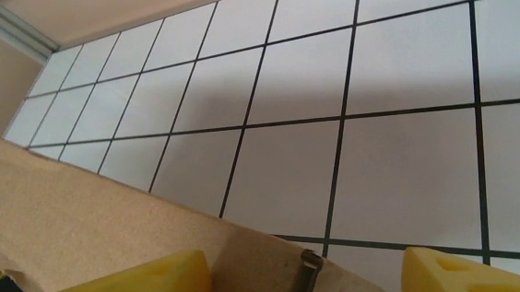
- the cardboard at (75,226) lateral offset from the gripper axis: left 8 centimeters
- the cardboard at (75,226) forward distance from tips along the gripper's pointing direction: 3 centimeters
